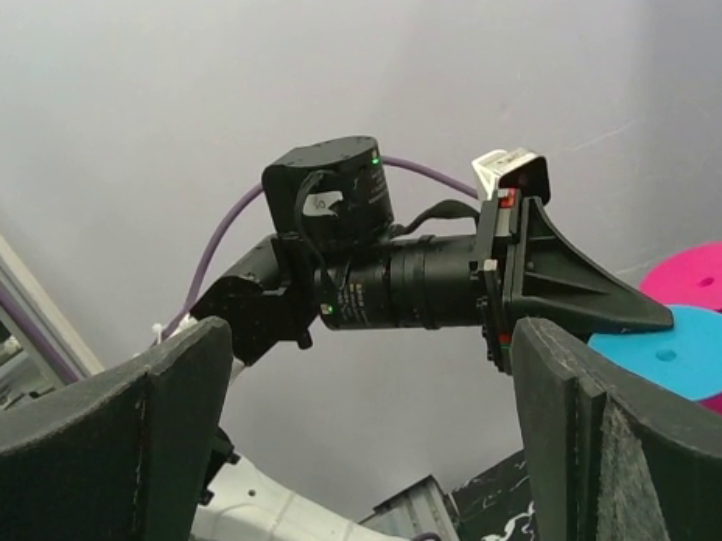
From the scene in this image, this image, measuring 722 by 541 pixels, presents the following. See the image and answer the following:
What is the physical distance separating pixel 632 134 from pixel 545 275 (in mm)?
554

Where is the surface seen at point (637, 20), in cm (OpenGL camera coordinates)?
(35.0, 31.7, -74.3)

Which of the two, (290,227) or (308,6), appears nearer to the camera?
(290,227)

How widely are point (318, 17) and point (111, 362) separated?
490mm

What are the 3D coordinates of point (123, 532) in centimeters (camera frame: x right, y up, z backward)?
(-3.4, -3.8, -9.1)

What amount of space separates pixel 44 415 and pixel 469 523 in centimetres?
76.0

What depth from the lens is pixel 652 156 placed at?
0.79 metres

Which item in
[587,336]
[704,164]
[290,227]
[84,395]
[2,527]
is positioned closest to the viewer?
[2,527]

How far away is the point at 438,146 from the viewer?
2.485 feet

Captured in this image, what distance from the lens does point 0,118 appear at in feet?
2.30

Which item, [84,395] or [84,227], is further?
[84,227]

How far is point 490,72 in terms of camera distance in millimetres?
741

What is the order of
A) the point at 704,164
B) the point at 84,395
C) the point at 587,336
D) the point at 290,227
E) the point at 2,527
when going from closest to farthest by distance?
the point at 2,527 < the point at 84,395 < the point at 587,336 < the point at 290,227 < the point at 704,164

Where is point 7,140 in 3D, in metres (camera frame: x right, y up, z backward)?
(-0.396, 0.146, -0.706)

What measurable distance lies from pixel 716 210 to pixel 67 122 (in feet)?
2.76

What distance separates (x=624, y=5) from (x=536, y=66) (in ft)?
0.45

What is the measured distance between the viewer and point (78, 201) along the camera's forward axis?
2.397 feet

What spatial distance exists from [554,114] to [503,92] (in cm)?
7.4

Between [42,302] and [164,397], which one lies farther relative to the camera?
[42,302]

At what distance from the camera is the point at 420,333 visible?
81.4 centimetres

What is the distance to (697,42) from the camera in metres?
0.76

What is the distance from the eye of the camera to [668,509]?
66 mm

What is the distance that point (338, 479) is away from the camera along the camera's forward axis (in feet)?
2.81
